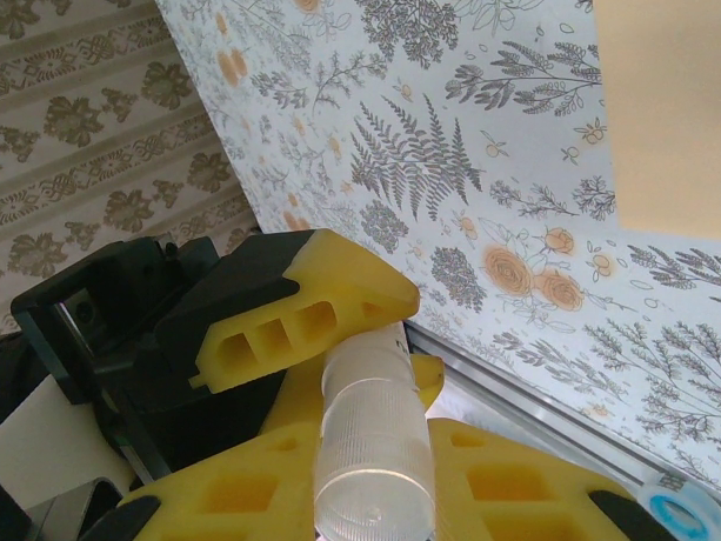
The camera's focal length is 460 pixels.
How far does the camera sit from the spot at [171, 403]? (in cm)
12.5 centimetres.
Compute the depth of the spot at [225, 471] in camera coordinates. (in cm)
7.2 centimetres, roughly.
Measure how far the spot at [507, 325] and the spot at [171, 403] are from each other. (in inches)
They're about 11.1 inches apart.
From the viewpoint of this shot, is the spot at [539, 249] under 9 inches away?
No.
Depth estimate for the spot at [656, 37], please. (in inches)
That's 6.7 inches.
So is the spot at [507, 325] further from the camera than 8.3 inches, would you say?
Yes.
